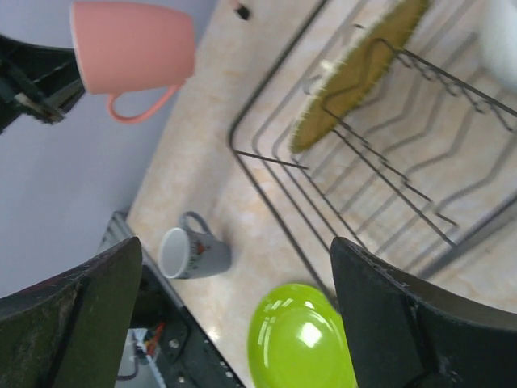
- Suppose the left side of the image were blacked out. Would the part of the dish rack near column 446, row 157 be hidden?
- no
- Hooking the dish rack near column 446, row 157 and towing it rightward across the picture would take it which way, toward the centre or away from the centre?
- away from the centre
- With depth measured from the camera, does `depth(the white cup near column 194, row 256) > depth(the pink cup near column 135, row 44)` hold?
- yes
